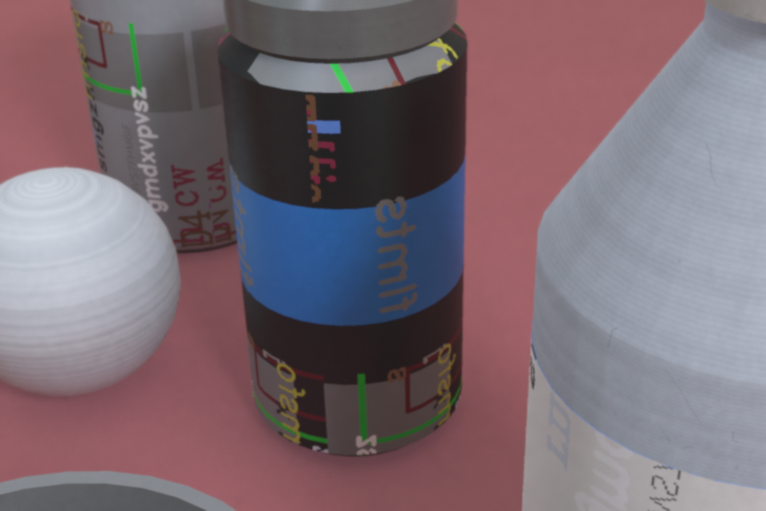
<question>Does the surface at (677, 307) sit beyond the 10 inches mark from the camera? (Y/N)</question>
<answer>N</answer>
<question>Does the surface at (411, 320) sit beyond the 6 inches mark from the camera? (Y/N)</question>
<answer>Y</answer>
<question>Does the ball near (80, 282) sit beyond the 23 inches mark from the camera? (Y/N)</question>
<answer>N</answer>
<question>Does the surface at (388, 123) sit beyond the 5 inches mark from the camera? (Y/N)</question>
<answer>Y</answer>
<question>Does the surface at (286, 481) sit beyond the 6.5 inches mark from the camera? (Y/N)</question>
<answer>Y</answer>
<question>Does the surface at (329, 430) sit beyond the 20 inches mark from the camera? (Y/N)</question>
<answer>N</answer>
